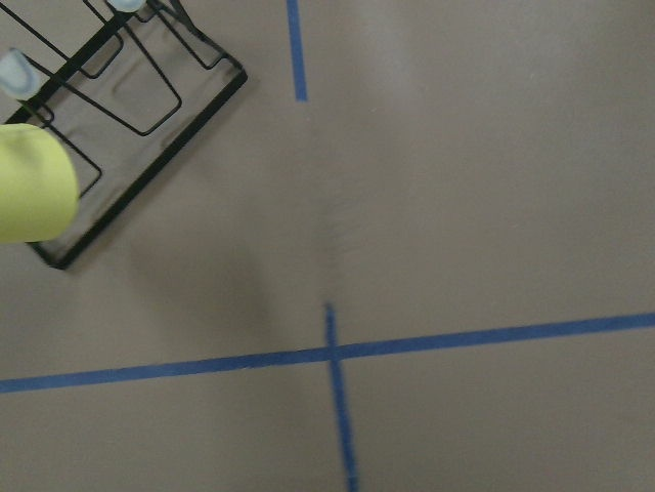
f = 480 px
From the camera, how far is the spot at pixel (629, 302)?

33.1 centimetres

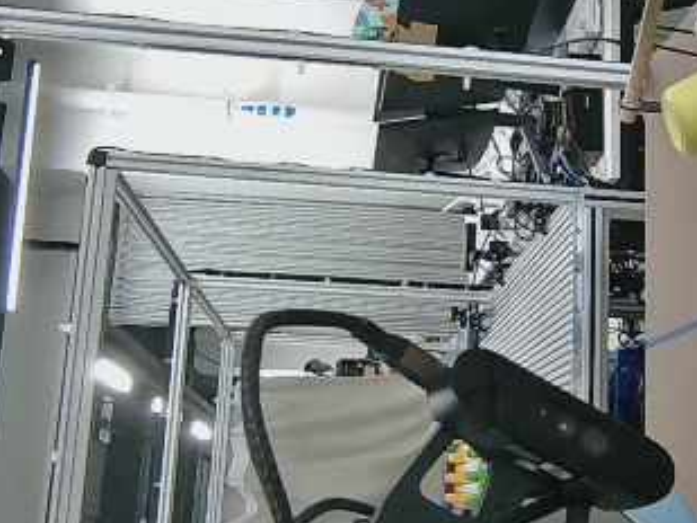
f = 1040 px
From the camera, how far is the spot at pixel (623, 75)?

143.8 centimetres

